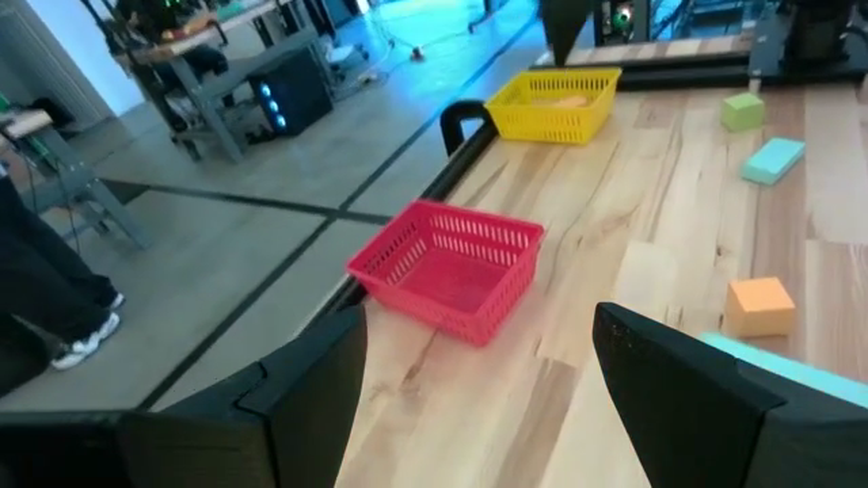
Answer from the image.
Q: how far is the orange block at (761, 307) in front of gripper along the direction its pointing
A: Approximately 17.1 centimeters.
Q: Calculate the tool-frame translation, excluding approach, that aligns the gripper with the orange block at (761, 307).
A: Shift 21.1 centimeters to the right and 8.5 centimeters down.
